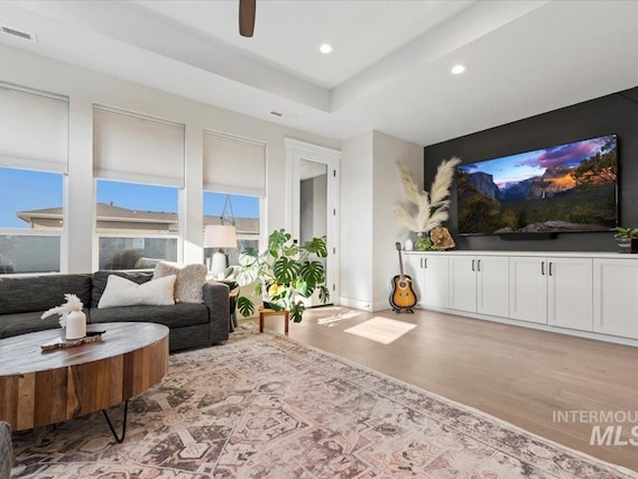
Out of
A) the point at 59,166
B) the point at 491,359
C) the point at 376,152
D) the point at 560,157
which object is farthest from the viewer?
the point at 376,152

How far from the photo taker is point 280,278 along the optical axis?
3.90 m

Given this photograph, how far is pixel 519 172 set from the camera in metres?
4.28

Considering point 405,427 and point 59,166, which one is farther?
point 59,166

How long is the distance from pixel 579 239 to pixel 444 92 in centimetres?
244

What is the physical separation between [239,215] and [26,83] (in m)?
2.40

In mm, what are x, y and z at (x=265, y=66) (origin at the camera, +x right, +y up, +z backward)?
(-601, 1948, -3671)

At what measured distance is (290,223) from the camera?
485cm

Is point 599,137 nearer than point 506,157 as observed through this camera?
Yes

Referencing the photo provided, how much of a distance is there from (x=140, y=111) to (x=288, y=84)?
168cm

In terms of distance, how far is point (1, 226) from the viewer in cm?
306

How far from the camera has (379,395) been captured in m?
2.09

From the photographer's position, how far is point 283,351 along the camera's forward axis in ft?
9.81

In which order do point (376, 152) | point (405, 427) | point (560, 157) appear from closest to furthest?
point (405, 427)
point (560, 157)
point (376, 152)

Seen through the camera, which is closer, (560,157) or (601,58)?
(601,58)

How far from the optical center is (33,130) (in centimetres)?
314

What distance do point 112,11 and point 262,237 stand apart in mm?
2775

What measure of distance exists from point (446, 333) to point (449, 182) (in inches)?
99.1

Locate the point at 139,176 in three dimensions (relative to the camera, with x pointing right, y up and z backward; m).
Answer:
(-1.99, 0.70, -3.67)

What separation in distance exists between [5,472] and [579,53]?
4.35 m

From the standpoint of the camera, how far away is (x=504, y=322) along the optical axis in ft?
13.3

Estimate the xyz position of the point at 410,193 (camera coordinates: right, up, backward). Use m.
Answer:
(1.50, 0.74, -5.17)

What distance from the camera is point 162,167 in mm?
3827
